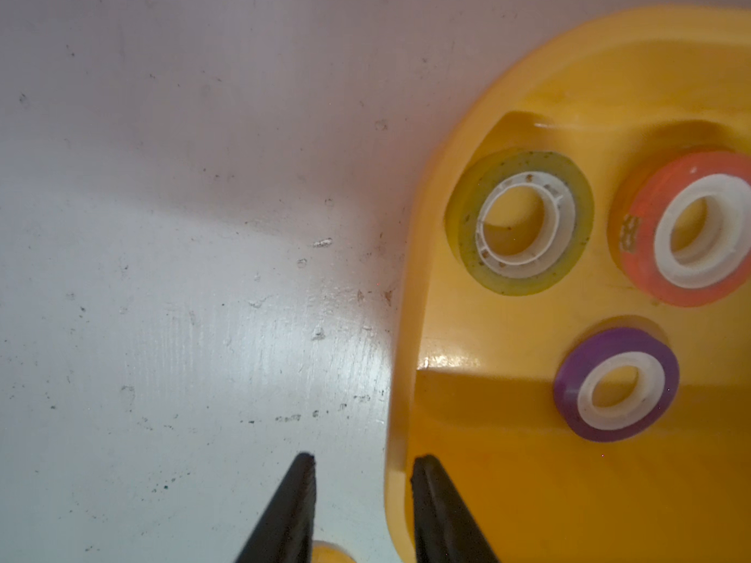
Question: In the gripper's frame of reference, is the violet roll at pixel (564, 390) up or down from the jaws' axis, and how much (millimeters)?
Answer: Down by 32 mm

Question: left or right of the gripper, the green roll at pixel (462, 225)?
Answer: Right

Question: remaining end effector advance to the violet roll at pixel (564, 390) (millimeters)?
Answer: About 63 mm

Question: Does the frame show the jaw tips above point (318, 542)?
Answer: Yes

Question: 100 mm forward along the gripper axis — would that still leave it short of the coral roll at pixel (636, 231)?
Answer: No

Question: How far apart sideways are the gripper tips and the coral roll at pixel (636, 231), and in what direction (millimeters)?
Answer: Right by 101 mm

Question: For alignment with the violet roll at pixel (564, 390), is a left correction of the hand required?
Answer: No

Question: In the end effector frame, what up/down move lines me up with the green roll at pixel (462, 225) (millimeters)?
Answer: Up by 43 mm

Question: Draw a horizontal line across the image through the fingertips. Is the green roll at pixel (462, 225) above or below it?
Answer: Above

